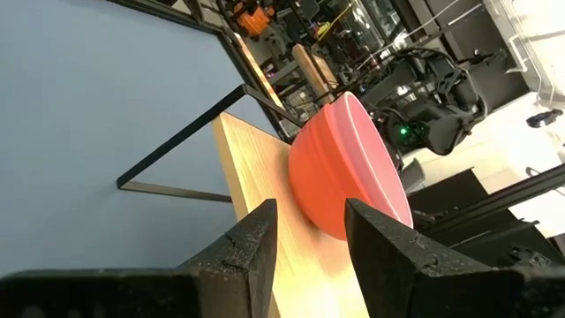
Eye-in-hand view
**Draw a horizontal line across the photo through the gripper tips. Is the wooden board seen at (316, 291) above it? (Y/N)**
N

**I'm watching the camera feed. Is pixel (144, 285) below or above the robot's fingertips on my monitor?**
below

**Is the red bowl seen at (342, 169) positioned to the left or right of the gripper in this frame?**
right

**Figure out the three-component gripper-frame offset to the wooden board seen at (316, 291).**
right: 17 millimeters, down: 140 millimeters and forward: 102 millimeters

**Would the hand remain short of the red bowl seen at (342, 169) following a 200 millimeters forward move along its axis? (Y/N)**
N

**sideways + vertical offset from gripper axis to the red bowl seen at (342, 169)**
right: 37 millimeters and down: 33 millimeters

